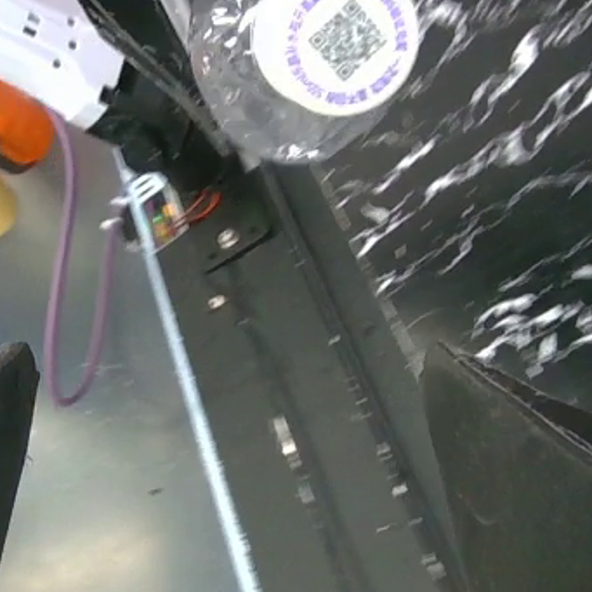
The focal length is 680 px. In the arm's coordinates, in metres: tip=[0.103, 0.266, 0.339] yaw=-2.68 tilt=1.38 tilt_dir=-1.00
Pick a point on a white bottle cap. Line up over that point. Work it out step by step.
White bottle cap: at (337, 32)
Going straight down, the gripper lands at: (497, 516)
Offset right in the image ~ 0.040 m, ignoring height (the point only appears left of the landing spot because of the viewpoint)
Offset up in the image ~ 0.056 m
Image right, in the arm's axes = (cos(yaw), sin(yaw)) = (cos(-2.68), sin(-2.68)) = (-0.895, -0.445)
Image up, in the arm's axes = (-sin(yaw), cos(yaw)) = (0.445, -0.895)
Move = offset right * image right + offset up * image up = 0.040 * (-0.895, -0.445) + 0.056 * (0.445, -0.895) = (-0.011, -0.068) m
New position = tip + move = (0.103, 0.266) + (-0.011, -0.068) = (0.092, 0.198) m
Length of the move = sqrt((-0.011)**2 + (-0.068)**2) = 0.069 m
Already lined up (within 0.02 m)? 0.069 >= 0.02, so no
